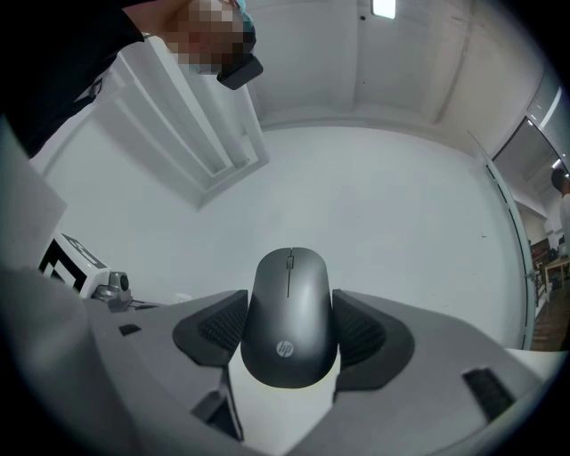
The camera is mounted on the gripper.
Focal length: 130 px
If I'm looking through this camera, how far away is the dark grey computer mouse at (289, 325), in cm?
7.0 cm.
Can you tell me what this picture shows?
A wide-angle view shows a dark HP computer mouse held between the two jaws of a grey gripper, with pale walls behind it and someone partly visible at the top left.
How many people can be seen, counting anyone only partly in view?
There are two people partly in view.
